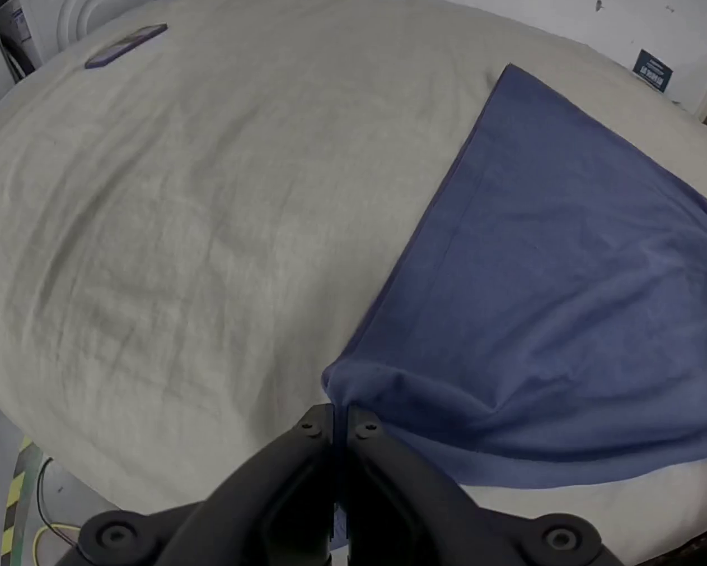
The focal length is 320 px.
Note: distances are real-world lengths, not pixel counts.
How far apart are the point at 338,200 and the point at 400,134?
0.303 feet

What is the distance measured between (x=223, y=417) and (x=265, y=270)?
0.079 m

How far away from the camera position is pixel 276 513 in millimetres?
58

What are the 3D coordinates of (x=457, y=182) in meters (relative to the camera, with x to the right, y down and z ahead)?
(0.076, -0.072, 0.214)

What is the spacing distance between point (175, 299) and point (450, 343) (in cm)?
14.8

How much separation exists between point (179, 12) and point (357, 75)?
59.0 centimetres

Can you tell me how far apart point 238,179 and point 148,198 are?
6.8cm

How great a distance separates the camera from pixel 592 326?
170mm

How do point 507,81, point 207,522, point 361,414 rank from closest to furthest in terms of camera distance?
point 207,522
point 361,414
point 507,81

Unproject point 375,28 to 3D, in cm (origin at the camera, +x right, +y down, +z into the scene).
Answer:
(3.7, -37.9, 37.5)

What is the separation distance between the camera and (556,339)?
0.165 metres

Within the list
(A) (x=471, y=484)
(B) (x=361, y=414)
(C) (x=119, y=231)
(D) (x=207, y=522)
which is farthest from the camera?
(C) (x=119, y=231)

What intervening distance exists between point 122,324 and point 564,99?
1.690ft

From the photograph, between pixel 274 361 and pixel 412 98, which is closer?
pixel 274 361

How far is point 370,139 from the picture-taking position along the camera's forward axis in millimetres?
230

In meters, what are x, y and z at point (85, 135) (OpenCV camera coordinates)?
(-0.276, -0.149, 0.225)

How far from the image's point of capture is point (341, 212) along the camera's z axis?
0.627 feet

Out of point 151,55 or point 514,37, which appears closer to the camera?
point 151,55

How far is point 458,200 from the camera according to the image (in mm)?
206

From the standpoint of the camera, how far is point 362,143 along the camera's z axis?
0.227 meters

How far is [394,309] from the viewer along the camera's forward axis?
0.163 meters

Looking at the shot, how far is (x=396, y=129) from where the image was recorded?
0.784ft

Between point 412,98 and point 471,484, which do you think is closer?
point 471,484
